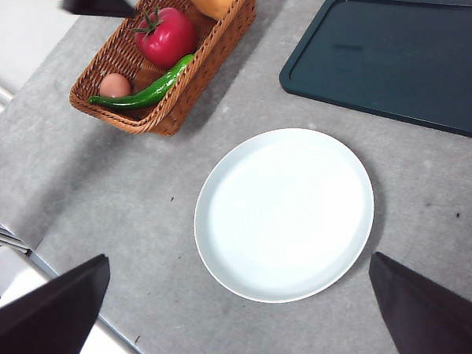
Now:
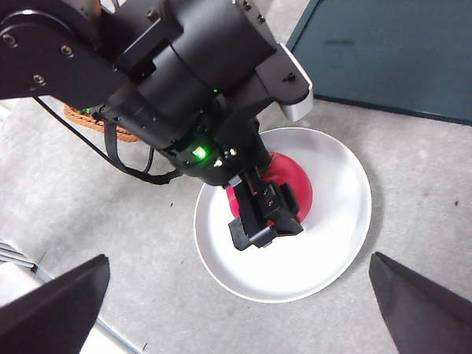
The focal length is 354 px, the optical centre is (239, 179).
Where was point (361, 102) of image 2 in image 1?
[368, 108]
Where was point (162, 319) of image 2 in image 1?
[156, 313]
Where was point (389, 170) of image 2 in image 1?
[393, 178]
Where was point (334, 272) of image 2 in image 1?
[332, 276]
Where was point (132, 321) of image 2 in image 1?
[126, 313]
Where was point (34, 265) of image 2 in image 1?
[28, 250]
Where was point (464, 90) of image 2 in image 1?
out of view
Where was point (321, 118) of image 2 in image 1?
[328, 122]
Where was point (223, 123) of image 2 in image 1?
moved
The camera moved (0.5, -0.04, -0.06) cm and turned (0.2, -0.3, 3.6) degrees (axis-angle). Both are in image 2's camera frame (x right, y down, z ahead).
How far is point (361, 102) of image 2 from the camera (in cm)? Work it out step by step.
In image 1: (368, 108)
Lens distortion: small
Without the rotation = (368, 108) rotated by (-0.2, 0.3, -3.6) degrees = (365, 101)
Parallax in x = 365 − 361 = 4 px, too small to triangulate
Depth ≈ 38.0 cm
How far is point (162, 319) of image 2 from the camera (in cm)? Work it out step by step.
In image 1: (156, 313)
Lens distortion: small
Without the rotation = (156, 313) rotated by (-0.2, 0.3, -3.6) degrees = (166, 319)
Parallax in x = 166 − 162 = 4 px, too small to triangulate
Depth ≈ 37.6 cm
